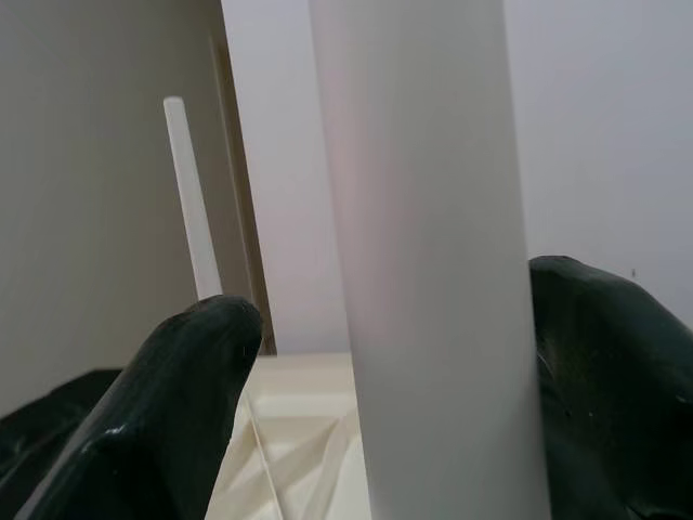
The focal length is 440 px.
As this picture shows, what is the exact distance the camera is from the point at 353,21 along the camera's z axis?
7.1 cm

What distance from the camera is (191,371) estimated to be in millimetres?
67

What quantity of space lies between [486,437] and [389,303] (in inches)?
1.13

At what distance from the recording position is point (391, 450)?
7.9 centimetres

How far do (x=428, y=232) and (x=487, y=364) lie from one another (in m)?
0.025

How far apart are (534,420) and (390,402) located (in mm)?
26

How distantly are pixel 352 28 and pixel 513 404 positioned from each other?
0.070m

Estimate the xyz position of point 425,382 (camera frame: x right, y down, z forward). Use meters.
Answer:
(0.013, 0.022, 0.075)

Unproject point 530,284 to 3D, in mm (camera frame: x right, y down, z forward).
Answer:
(36, 6, 85)

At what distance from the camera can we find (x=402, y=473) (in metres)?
0.079

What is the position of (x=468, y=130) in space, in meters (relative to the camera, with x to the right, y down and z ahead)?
(0.020, -0.021, 0.074)

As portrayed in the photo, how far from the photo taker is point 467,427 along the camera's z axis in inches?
2.97

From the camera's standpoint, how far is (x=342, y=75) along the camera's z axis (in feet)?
0.241

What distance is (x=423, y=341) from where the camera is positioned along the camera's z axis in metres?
0.075

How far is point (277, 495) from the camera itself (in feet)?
1.197

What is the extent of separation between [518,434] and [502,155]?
49 millimetres

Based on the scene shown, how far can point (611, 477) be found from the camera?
67 mm

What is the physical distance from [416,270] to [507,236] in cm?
1.8
